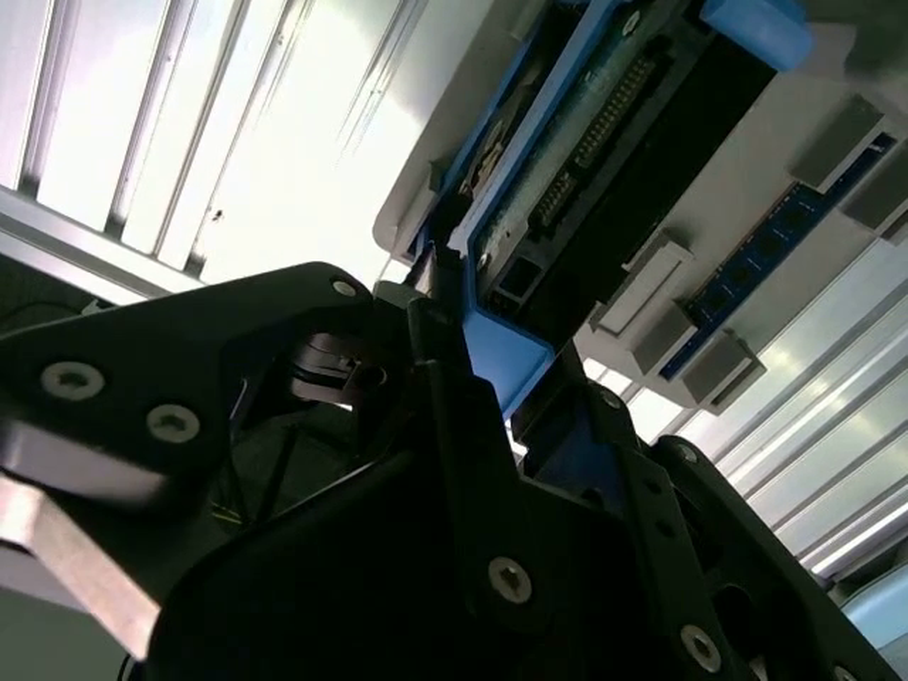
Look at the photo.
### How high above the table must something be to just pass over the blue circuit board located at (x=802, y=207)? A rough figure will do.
30 mm

